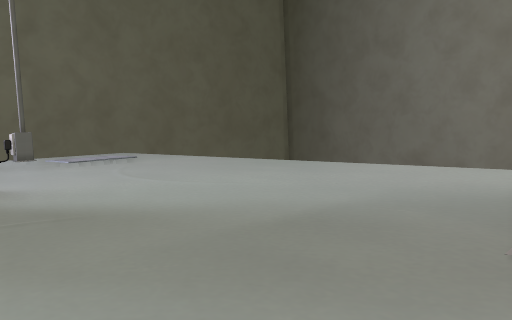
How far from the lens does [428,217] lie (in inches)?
12.71

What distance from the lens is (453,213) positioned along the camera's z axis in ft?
1.09

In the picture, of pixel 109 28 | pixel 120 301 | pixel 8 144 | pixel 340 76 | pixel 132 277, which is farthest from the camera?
pixel 340 76

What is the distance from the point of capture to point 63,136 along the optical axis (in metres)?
2.72

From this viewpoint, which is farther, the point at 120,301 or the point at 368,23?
the point at 368,23

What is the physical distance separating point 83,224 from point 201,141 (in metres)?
3.04

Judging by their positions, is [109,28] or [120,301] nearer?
[120,301]

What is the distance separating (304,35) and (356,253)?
3.67m

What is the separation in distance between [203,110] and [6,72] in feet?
4.71

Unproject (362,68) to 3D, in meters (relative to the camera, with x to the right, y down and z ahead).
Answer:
(0.861, -0.740, 3.198)

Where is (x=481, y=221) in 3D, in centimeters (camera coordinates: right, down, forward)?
(17.2, 4.7, 30.2)

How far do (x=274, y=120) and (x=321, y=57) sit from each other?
2.430 feet

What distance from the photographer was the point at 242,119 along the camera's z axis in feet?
11.89

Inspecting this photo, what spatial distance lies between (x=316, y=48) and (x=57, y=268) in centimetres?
357.1

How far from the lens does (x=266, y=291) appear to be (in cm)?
18.8

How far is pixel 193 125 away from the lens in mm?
3322

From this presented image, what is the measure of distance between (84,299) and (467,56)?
2861 mm

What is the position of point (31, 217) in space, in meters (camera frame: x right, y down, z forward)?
(-0.226, 0.058, 0.399)

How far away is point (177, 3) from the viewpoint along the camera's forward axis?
10.506 ft

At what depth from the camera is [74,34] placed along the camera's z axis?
274.2 centimetres

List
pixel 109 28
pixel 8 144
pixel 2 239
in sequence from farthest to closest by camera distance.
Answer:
pixel 109 28, pixel 8 144, pixel 2 239

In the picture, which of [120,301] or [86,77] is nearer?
[120,301]

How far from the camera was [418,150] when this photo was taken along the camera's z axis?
9.407 ft
